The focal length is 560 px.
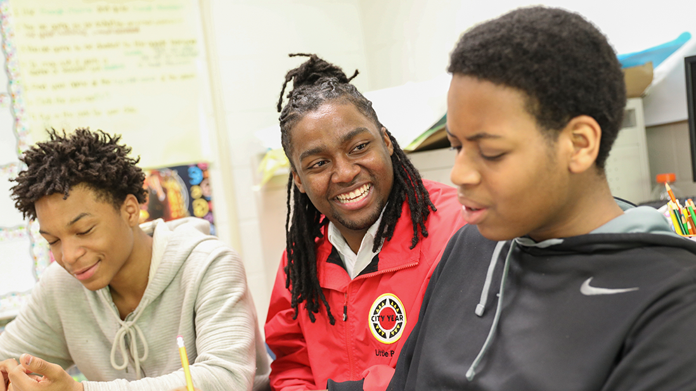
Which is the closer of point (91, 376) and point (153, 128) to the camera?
point (91, 376)

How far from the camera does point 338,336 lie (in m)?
1.21

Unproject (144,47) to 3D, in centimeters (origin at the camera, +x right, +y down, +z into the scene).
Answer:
(-96, -69, 262)

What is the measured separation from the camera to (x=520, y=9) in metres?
0.70

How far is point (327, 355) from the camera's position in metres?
1.23

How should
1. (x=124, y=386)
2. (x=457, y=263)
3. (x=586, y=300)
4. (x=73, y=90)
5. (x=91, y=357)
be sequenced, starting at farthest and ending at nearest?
(x=73, y=90)
(x=91, y=357)
(x=124, y=386)
(x=457, y=263)
(x=586, y=300)

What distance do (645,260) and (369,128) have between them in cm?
67

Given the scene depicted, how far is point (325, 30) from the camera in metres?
2.82

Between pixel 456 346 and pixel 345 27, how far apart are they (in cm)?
233

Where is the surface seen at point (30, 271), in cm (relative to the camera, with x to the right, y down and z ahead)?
(-137, 33, 242)

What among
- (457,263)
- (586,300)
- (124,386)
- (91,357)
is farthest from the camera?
(91,357)

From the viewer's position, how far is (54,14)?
251 centimetres

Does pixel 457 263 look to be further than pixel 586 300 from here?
Yes

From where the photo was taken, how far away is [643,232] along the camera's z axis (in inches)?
25.8

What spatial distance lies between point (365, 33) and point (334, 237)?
6.04 feet

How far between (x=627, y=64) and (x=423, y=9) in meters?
1.12

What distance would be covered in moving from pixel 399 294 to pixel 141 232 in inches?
28.7

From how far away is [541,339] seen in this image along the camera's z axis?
2.23 ft

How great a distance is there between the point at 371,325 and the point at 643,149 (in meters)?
0.94

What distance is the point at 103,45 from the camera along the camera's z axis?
2.57m

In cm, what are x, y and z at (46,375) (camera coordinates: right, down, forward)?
(-57, 34, 105)

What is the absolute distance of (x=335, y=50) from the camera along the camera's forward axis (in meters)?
2.84
